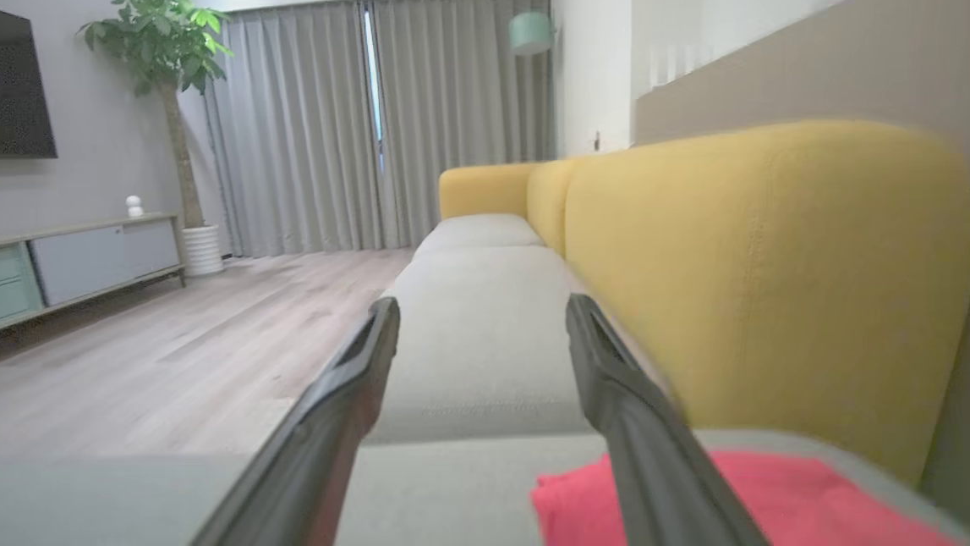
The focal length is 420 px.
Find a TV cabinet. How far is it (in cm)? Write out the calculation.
Location: (45, 275)
Endpoints: (47, 230), (60, 309)
Apparent size = sqrt((60 - 47)^2 + (309 - 230)^2) = 80 px
Real size: about 36.9 cm
Depth = focal length * real size / apparent size = 420 * 36.9 / 80 = 193.7 cm
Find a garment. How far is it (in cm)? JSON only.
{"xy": [781, 499], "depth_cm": 23.7}
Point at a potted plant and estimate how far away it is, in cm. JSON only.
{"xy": [165, 46], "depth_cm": 259.0}
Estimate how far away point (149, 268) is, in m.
2.43
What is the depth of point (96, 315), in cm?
221.1
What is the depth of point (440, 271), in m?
1.17
